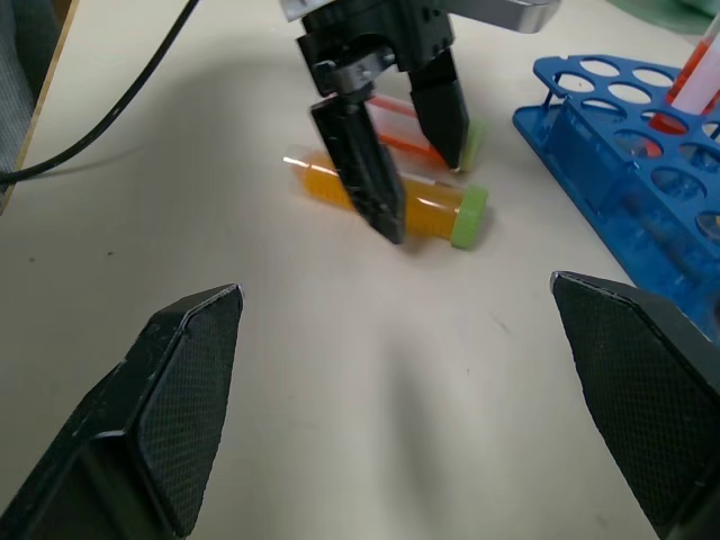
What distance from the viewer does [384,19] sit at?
0.565 ft

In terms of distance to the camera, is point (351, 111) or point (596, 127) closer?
point (351, 111)

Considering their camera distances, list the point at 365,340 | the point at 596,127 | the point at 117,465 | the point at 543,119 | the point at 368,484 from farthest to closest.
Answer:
the point at 543,119
the point at 596,127
the point at 365,340
the point at 368,484
the point at 117,465

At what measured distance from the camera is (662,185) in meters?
0.23

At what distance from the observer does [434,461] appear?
169mm

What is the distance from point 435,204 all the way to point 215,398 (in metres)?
0.17

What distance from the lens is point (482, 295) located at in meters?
0.22

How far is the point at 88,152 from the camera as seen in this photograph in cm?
26.7

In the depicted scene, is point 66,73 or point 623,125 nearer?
point 623,125

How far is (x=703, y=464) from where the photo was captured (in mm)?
58

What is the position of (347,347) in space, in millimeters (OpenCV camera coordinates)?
(-3, 35, 197)

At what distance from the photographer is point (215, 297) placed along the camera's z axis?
8.6 centimetres

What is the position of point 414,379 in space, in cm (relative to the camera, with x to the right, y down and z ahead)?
(2.6, 4.7, 18.9)

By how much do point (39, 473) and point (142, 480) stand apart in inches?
0.46

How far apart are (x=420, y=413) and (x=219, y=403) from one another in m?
0.12

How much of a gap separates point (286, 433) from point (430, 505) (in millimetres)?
59

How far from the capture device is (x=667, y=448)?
0.06 metres
